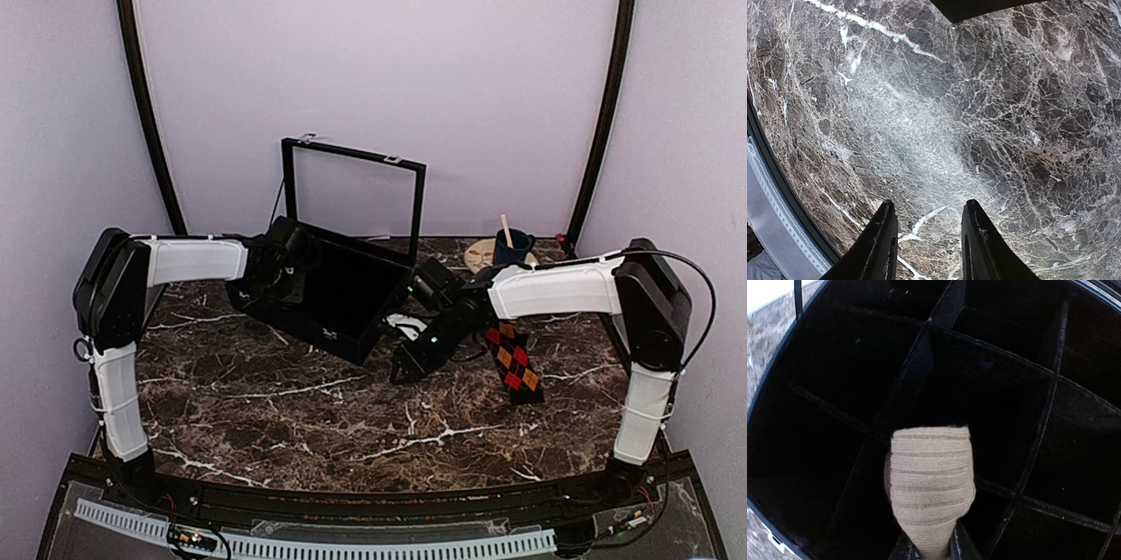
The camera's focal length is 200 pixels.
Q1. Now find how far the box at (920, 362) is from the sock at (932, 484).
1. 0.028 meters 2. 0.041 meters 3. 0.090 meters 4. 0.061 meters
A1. 3.

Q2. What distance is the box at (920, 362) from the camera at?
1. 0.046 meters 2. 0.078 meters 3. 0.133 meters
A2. 3.

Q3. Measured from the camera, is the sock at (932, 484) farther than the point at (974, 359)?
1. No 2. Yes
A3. 1.

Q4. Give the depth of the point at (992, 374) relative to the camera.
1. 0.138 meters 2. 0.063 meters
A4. 1.

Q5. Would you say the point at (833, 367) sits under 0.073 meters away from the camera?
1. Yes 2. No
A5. 2.

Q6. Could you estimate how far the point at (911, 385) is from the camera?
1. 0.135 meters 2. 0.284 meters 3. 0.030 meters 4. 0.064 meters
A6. 1.

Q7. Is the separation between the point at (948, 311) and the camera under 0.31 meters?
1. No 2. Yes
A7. 2.

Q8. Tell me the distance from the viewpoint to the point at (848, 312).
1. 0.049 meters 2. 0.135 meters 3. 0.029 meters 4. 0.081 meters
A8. 2.

